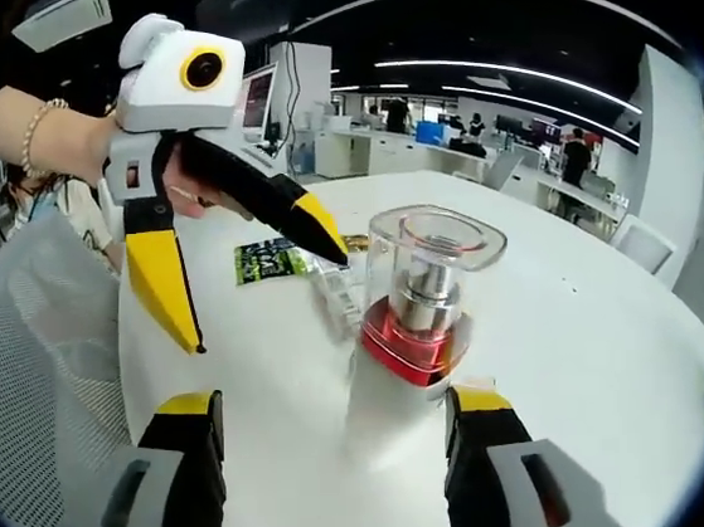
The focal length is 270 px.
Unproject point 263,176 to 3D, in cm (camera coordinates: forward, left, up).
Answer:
(15.3, 5.4, 5.5)

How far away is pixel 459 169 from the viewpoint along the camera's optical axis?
249.3 centimetres

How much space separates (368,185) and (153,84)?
2.407ft

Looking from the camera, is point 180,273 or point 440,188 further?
point 440,188

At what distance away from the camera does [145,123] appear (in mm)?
99

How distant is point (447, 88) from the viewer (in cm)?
463.7

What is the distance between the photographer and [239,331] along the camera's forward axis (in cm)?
25.3

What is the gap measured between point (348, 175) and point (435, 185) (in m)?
3.24

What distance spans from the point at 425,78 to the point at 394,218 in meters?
6.15

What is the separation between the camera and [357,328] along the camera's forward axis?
0.805 ft

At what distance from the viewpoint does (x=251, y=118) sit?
2.267ft

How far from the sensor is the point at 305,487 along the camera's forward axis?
12.9 centimetres

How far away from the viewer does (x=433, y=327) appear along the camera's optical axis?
3.23 inches

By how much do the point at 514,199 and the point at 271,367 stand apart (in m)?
0.99

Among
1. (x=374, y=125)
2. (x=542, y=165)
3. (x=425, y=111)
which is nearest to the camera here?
(x=542, y=165)

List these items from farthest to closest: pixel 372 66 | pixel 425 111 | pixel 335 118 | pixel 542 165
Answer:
pixel 425 111 > pixel 372 66 > pixel 335 118 > pixel 542 165

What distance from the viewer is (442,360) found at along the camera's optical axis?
82 mm

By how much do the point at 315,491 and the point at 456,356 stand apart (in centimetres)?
13.8

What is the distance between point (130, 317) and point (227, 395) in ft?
0.63

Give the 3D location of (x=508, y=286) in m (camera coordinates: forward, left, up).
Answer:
(0.352, -0.236, -0.031)

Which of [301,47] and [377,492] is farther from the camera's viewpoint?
[301,47]

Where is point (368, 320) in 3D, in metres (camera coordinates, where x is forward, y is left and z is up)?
(0.096, -0.006, -0.021)

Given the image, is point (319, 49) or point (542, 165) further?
point (319, 49)
